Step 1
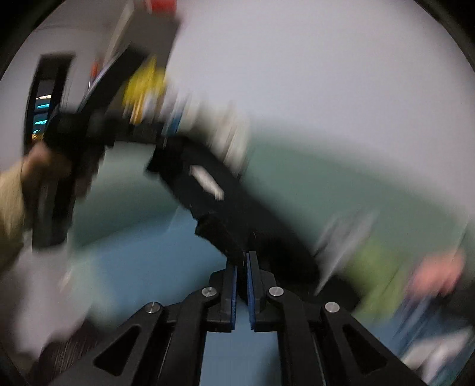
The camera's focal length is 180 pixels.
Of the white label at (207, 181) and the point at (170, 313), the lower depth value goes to the point at (170, 313).
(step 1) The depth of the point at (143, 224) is 0.488m.
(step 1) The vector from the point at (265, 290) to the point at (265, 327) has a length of 0.020m.
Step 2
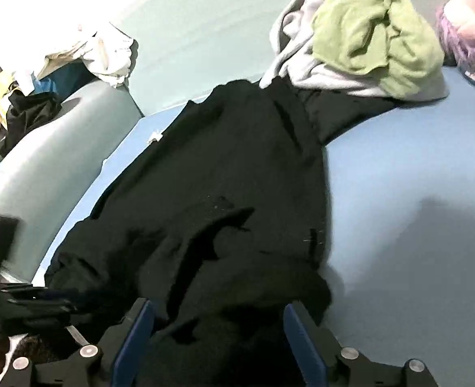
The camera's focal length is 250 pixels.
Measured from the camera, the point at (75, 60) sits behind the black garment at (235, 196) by 0.288m.
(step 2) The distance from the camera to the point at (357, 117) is 0.289m.
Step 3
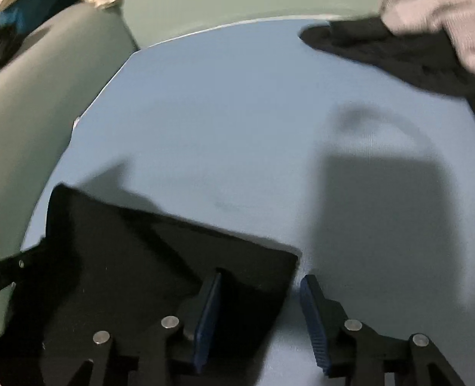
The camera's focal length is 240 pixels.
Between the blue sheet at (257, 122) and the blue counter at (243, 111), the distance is 0.023m.
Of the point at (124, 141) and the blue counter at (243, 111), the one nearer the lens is the blue counter at (243, 111).
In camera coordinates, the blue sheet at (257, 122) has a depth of 0.184m.
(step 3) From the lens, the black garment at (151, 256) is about 0.146m away.
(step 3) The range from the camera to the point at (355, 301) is 0.099m.
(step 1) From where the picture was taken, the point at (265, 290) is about 0.083m away.
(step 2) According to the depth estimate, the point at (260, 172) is 0.280m from the camera.
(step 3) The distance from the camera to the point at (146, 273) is 0.140m.
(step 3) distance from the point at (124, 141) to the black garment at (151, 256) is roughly 0.156m
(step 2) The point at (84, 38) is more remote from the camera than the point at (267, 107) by 0.157m.
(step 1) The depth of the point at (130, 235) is 0.428m.
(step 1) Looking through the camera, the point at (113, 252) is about 0.357m away.
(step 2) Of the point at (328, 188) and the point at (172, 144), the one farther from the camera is the point at (172, 144).
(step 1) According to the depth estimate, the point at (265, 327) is 0.067m from the camera.
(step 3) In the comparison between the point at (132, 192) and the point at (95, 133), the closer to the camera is the point at (132, 192).
